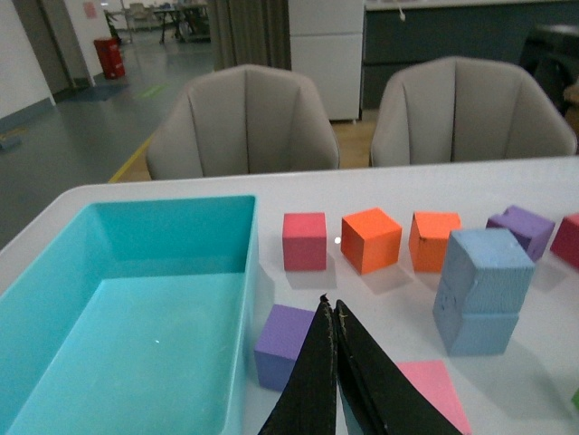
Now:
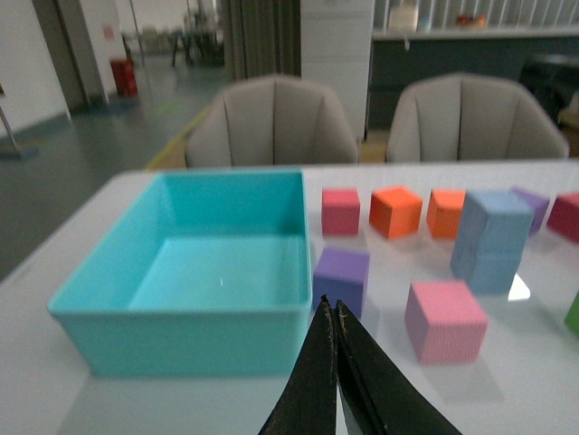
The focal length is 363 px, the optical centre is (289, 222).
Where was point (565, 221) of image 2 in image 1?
[573, 248]
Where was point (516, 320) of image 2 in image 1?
[510, 395]
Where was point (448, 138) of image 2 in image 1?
[441, 130]
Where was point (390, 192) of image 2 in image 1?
[363, 218]
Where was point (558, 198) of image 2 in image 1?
[564, 221]
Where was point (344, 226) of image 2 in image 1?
[309, 259]
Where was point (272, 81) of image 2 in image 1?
[243, 71]
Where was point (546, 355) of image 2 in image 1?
out of view
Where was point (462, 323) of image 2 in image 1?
out of view
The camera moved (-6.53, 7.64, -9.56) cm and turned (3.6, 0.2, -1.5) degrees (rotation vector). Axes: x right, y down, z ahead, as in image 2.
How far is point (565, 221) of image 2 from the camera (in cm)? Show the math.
In image 1: (573, 248)
Lens distortion: small
Without the rotation = (573, 248) rotated by (-3.6, -0.2, 1.5) degrees = (572, 278)
Disparity in y = 278 - 221 = 57 px
Pixels from centre = 278 - 222 = 56 px
Depth = (focal length * move down - pixels from centre * move ahead) / disparity = (363 * 7.64 - 56 * (-9.56)) / 57 = (2773.32 - (-535.36)) / 57 = 3308.68 / 57 = 58.0 cm
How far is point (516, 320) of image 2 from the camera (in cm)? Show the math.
In image 1: (510, 395)
Lens distortion: small
Without the rotation = (510, 395) rotated by (-3.6, -0.2, 1.5) degrees = (511, 429)
Disparity in y = 429 - 320 = 109 px
Pixels from centre = 429 - 222 = 207 px
Depth = (focal length * move down - pixels from centre * move ahead) / disparity = (363 * 7.64 - 207 * (-9.56)) / 109 = (2773.32 - (-1978.92)) / 109 = 4752.24 / 109 = 43.6 cm
